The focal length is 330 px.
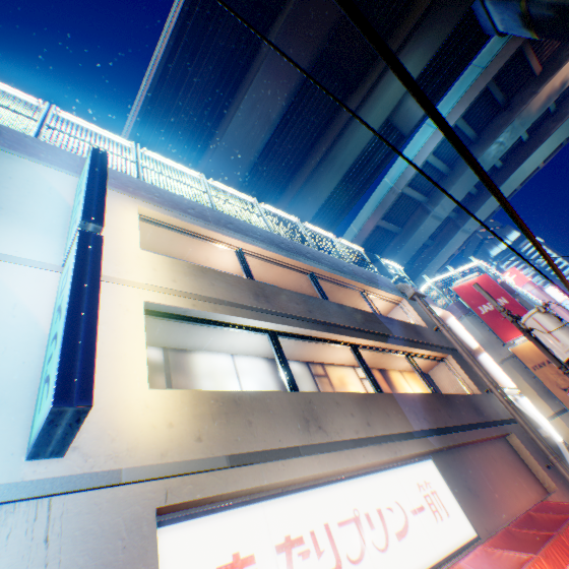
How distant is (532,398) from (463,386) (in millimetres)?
6836

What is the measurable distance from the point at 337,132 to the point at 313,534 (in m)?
22.4

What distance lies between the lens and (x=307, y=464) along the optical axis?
492 cm

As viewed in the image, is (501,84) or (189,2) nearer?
(189,2)

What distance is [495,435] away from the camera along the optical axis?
9.38 meters

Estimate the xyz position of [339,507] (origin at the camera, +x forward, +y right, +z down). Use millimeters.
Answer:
(4982, 846, 3353)

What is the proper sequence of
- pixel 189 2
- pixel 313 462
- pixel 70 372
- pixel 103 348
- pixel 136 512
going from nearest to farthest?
pixel 70 372 → pixel 136 512 → pixel 103 348 → pixel 313 462 → pixel 189 2

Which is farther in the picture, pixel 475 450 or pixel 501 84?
pixel 501 84

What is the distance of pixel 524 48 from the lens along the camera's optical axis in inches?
868

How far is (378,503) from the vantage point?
545 centimetres

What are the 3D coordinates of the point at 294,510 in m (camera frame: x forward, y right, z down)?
(4.54, 0.14, 3.08)

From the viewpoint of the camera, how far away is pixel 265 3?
1667cm

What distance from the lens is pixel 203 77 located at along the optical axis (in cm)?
1852

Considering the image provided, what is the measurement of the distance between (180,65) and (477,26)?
66.5 ft

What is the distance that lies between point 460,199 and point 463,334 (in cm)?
1883

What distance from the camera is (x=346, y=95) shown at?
21.7m

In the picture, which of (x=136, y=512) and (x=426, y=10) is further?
(x=426, y=10)

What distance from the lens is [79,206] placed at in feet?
17.2

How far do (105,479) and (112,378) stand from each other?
116cm

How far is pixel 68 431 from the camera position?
3.08 meters

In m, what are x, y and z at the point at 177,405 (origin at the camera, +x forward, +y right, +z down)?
(4.42, -1.41, 1.61)

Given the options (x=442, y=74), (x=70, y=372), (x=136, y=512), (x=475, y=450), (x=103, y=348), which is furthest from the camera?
(x=442, y=74)

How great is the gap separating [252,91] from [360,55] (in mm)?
7597
